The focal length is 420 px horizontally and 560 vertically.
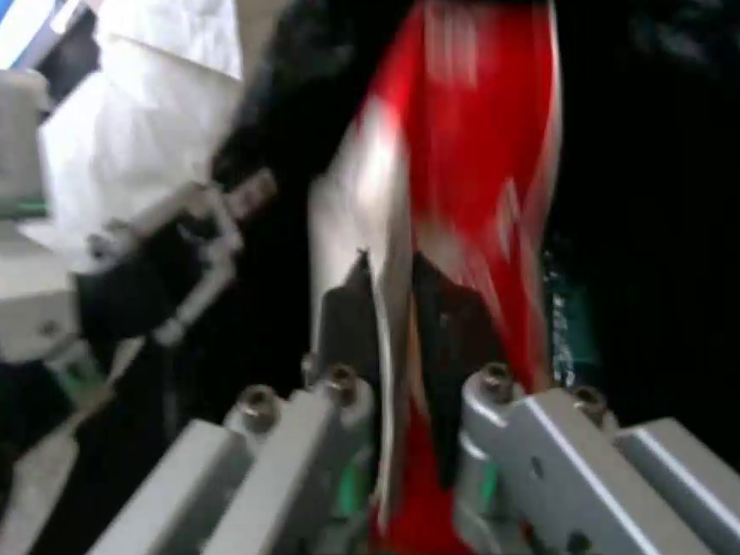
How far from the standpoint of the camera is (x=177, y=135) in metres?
0.563

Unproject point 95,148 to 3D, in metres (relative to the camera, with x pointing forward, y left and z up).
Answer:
(0.530, 0.359, 0.127)

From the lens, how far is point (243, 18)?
0.519 m

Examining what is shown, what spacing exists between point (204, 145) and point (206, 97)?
5.0cm

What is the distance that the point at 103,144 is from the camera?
0.533 m

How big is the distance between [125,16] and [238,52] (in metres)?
0.156

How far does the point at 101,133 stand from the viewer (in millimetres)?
533

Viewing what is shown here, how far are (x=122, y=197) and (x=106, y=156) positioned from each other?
0.044 metres

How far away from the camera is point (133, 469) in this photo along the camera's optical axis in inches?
25.56

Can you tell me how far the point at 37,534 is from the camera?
54.4 cm

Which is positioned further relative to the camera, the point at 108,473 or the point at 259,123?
the point at 108,473

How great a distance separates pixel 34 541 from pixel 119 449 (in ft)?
0.421

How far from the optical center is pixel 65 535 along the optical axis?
0.597m

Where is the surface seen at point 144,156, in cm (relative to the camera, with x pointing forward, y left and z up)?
(55.0, 30.4, 12.3)

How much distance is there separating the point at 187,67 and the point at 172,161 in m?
0.096

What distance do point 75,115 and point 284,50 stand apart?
478mm

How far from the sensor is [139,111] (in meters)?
0.545

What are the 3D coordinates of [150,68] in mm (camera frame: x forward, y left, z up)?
(545, 293, 209)

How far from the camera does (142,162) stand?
55.0 centimetres
